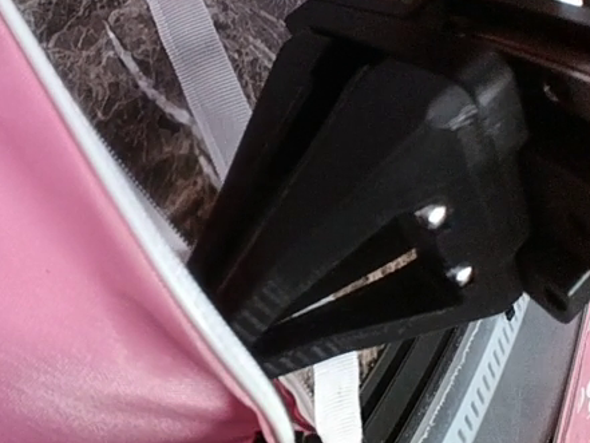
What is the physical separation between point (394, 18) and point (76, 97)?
96 mm

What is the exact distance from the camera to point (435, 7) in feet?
0.275

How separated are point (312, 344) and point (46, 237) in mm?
67

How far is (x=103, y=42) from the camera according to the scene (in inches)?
5.22

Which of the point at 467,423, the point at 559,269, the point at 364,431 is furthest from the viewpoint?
the point at 467,423

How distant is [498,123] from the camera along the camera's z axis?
0.070 meters

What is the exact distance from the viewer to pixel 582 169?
0.070 metres

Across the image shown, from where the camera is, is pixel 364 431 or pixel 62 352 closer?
pixel 62 352

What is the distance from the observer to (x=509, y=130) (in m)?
0.072

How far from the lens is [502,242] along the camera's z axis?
9.1 centimetres

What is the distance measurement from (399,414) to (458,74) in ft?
0.651

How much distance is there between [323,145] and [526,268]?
55mm

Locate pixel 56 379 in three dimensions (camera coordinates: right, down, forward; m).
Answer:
(-0.059, 0.040, 0.099)

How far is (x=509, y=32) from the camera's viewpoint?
73 mm

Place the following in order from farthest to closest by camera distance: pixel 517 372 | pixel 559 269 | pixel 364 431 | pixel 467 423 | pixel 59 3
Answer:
pixel 517 372
pixel 467 423
pixel 364 431
pixel 59 3
pixel 559 269

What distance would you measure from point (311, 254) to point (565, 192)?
0.162ft

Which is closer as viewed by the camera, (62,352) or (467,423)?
(62,352)

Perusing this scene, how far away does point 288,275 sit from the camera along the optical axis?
0.083 m

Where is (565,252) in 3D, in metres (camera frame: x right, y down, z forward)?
(0.060, 0.007, 0.089)

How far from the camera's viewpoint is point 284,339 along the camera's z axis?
10.5 centimetres

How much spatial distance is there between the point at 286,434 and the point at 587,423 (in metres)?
0.528

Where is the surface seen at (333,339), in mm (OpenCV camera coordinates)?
(9, 27, 103)

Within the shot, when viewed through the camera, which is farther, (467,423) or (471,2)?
(467,423)
